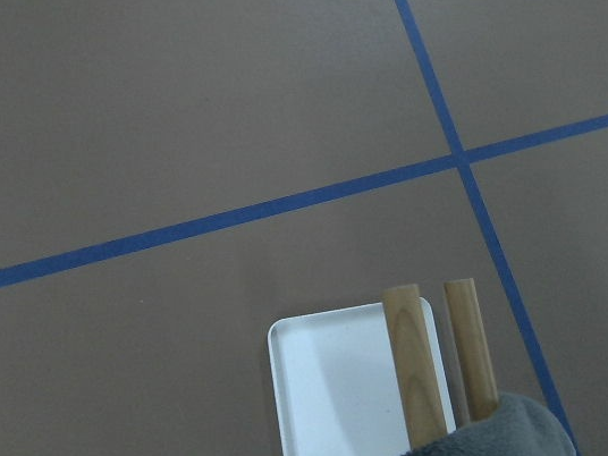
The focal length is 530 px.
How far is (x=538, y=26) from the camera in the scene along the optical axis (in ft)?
1.370

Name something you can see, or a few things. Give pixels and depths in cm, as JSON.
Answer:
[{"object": "cloth", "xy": [471, 455], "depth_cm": 17.6}]

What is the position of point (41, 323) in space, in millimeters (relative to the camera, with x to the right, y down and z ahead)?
(-144, 53, 296)

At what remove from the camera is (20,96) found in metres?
0.323

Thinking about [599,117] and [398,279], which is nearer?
[398,279]

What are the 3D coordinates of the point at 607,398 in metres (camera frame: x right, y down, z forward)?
(0.208, 0.117, 0.354)

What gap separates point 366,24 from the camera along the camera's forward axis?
38.5 cm

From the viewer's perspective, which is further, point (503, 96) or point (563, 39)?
point (563, 39)

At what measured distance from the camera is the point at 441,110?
1.250 feet

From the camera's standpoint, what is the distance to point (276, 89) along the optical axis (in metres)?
0.358

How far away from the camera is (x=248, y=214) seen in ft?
1.095

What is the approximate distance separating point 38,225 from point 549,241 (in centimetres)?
33.5

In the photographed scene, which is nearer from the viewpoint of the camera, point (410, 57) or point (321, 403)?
point (321, 403)

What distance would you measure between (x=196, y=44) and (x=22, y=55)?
0.347 feet

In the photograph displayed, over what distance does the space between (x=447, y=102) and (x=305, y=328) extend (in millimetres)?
195

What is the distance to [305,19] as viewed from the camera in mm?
376

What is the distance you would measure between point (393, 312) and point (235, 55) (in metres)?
0.231

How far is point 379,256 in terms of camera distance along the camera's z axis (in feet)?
1.131
